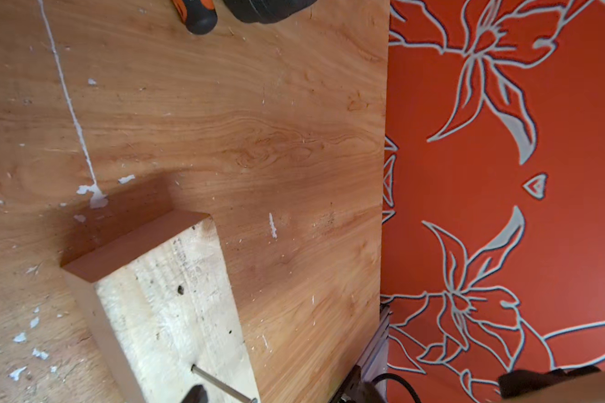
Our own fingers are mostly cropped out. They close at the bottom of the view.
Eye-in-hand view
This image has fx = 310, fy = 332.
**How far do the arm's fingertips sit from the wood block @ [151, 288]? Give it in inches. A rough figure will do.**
My estimate: 4 in.

